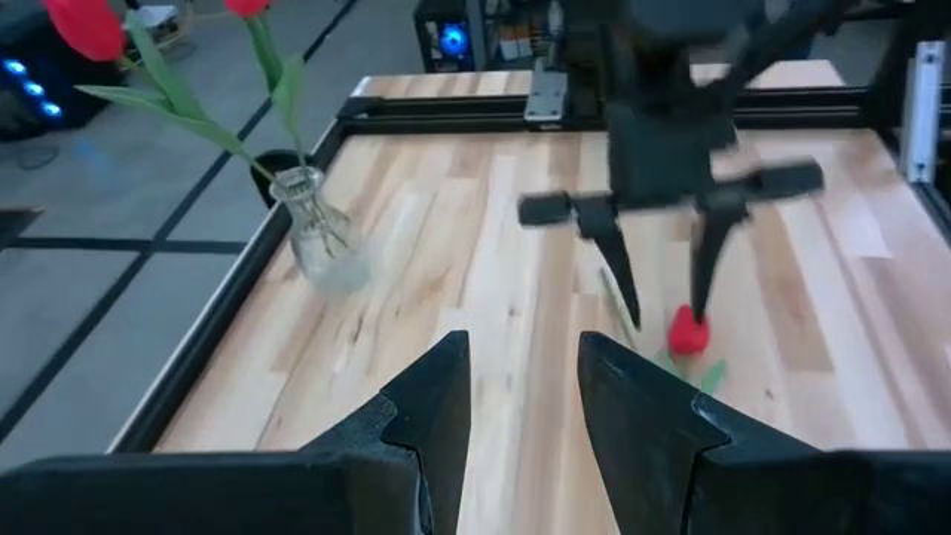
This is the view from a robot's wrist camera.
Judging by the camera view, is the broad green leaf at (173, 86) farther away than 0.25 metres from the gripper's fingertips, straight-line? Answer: yes
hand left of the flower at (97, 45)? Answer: no
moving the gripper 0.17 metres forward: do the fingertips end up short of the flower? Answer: yes
